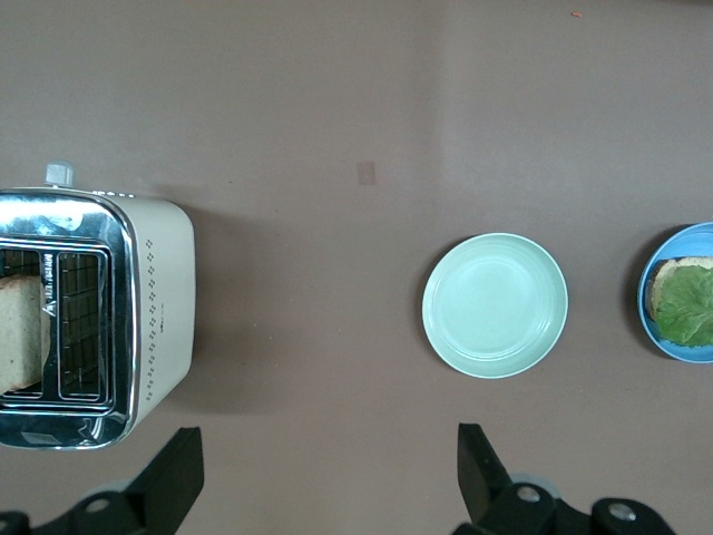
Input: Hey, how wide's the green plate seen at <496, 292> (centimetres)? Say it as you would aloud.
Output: Twenty centimetres.
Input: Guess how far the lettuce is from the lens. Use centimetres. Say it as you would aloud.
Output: Fifty-eight centimetres.
